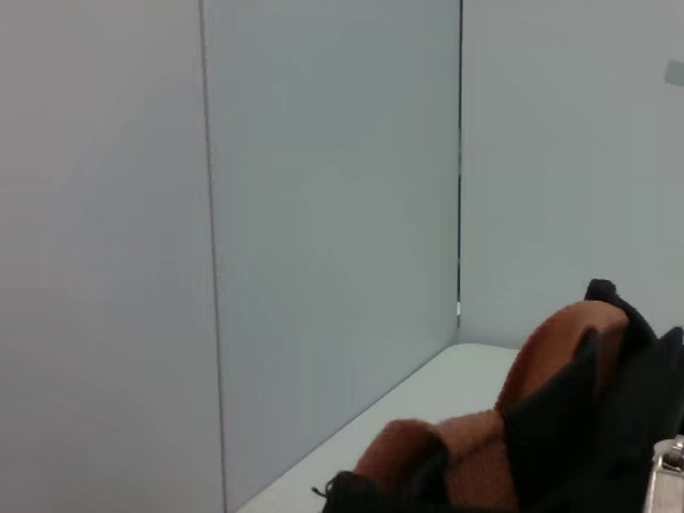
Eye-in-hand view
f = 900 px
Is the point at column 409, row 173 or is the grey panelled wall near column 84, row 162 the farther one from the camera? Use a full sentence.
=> Comparing how far the point at column 409, row 173 and the grey panelled wall near column 84, row 162 are from the camera, the farther is the point at column 409, row 173.
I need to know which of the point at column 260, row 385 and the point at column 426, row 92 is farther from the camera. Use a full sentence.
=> Of the point at column 260, row 385 and the point at column 426, row 92, the one sitting further away is the point at column 426, row 92.
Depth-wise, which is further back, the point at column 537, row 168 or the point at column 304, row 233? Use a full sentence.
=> In this photo, of the point at column 537, row 168 and the point at column 304, row 233, the more distant one is the point at column 537, row 168.
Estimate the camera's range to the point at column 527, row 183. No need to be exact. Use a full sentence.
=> The camera is separated from the point at column 527, row 183 by 862 mm.
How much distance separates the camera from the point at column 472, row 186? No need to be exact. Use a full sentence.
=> From where the picture was taken, the point at column 472, row 186 is about 887 mm away.
